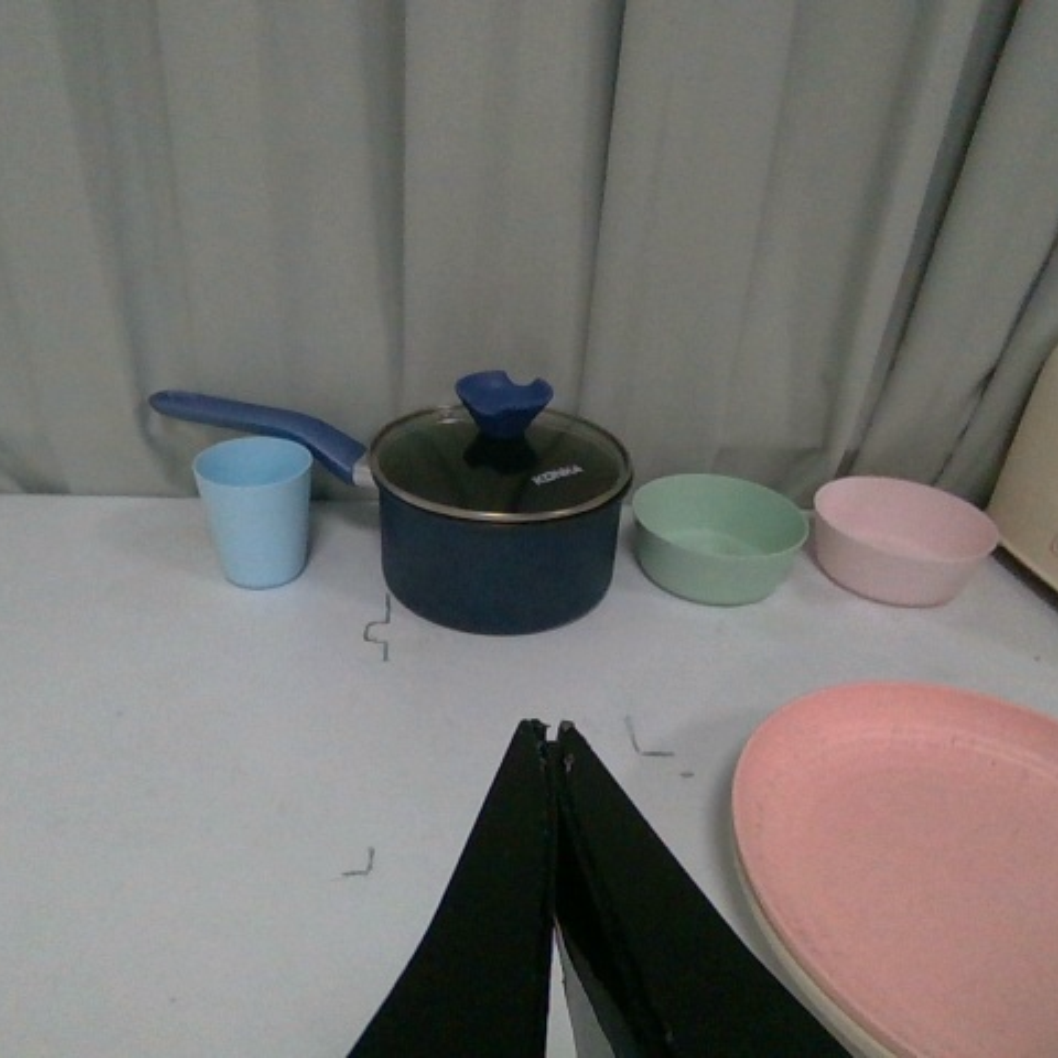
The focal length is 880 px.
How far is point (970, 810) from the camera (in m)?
0.426
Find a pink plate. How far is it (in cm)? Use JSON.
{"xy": [946, 847], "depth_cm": 40.6}
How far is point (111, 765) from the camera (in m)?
0.455
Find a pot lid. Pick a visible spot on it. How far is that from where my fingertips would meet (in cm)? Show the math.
Where the fingertips would meet: pixel (526, 727), depth: about 10.2 cm
Pot lid: pixel (565, 468), depth: about 55.0 cm
Ahead = object depth - fingertip depth = 55.0 - 10.2 = 44.8 cm
Right of the fingertips: about 6.3 cm
Down from the fingertips: about -6.7 cm
Total distance = sqrt(ahead^2 + right^2 + down^2) = sqrt(44.8^2 + 6.3^2 + (-6.7)^2) = 45.7 cm
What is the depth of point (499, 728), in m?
0.486
